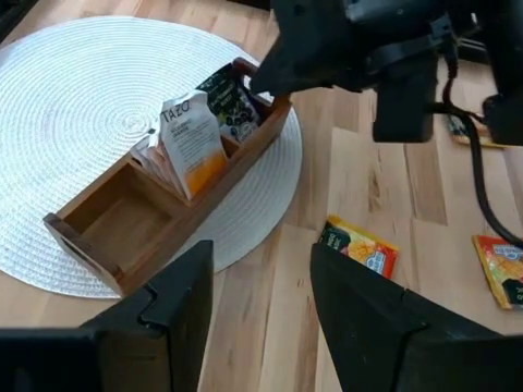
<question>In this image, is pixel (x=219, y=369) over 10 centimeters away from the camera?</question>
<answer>Yes</answer>
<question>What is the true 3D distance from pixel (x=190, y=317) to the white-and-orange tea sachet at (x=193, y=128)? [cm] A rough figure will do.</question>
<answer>About 24 centimeters</answer>
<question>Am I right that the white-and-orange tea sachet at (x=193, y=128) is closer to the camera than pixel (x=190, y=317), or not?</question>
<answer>No</answer>
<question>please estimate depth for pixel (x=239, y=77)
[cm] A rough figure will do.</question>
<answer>About 37 centimeters</answer>
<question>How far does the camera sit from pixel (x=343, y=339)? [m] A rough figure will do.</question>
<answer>About 0.08 meters</answer>
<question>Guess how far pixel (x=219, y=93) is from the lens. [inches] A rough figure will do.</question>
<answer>About 14 inches</answer>
